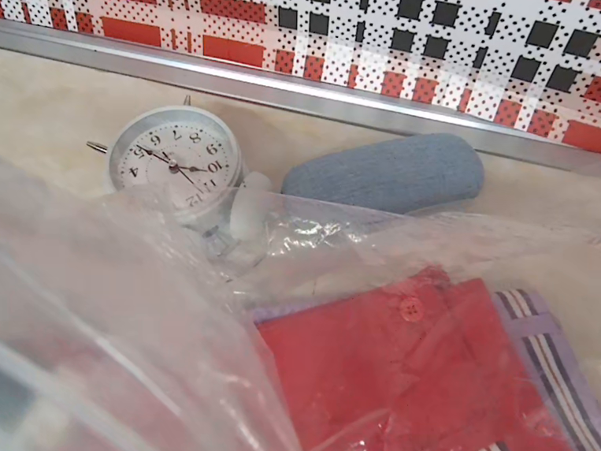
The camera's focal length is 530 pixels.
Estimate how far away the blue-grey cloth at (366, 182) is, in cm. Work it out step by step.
Real size ≈ 16.0 cm
Opposite edges: (299, 196), (480, 160)
Size in pixels = √((480 - 299)² + (196 - 160)²) = 185 px
Depth = focal length × real size / size in pixels = 530 × 16.0 / 185 = 45.8 cm
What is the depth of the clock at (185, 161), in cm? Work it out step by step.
Real size ≈ 10.4 cm
Opposite edges: (122, 131), (237, 186)
Size in pixels = √((237 - 122)² + (186 - 131)²) = 127 px
Depth = focal length × real size / size in pixels = 530 × 10.4 / 127 = 43.4 cm
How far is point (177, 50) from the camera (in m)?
0.56
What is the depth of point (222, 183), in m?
0.41
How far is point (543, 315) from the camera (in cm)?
38.7
